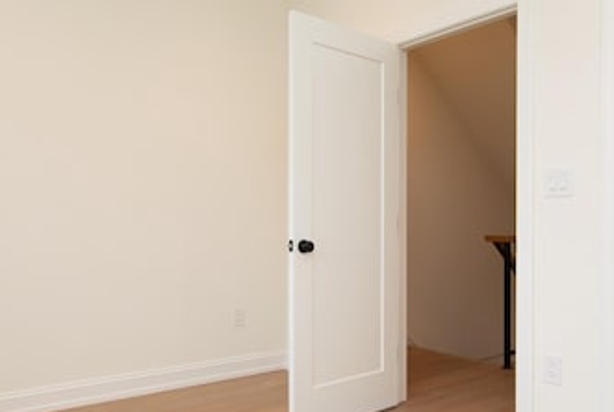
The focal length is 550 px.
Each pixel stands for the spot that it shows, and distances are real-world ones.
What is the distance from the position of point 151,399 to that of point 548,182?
7.89ft

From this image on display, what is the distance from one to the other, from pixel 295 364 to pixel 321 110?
121 cm

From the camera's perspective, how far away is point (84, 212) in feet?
10.2

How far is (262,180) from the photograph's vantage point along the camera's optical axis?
3.80 metres

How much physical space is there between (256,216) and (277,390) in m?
1.18

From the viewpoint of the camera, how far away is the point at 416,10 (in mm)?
2921

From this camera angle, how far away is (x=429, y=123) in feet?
15.4

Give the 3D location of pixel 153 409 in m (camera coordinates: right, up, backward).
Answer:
(-0.83, -1.11, -2.92)

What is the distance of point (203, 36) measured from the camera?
359 centimetres

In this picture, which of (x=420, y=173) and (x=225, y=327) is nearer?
(x=225, y=327)

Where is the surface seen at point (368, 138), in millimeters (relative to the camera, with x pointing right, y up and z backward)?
(322, 343, -2869)

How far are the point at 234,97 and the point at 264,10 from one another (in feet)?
2.20

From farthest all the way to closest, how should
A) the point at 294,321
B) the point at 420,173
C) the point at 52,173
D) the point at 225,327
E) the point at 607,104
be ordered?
the point at 420,173, the point at 225,327, the point at 52,173, the point at 294,321, the point at 607,104

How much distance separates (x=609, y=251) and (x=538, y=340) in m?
0.49

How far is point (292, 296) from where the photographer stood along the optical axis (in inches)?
98.5

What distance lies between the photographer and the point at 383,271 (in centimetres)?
289

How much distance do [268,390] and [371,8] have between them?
2330mm

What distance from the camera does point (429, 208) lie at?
4.69 m

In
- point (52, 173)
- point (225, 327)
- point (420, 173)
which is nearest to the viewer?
point (52, 173)

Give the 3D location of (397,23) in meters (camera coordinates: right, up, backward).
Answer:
(0.50, 0.98, -3.02)

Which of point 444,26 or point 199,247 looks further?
point 199,247

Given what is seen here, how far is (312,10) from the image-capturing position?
12.2 ft

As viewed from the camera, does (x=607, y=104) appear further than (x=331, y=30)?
No
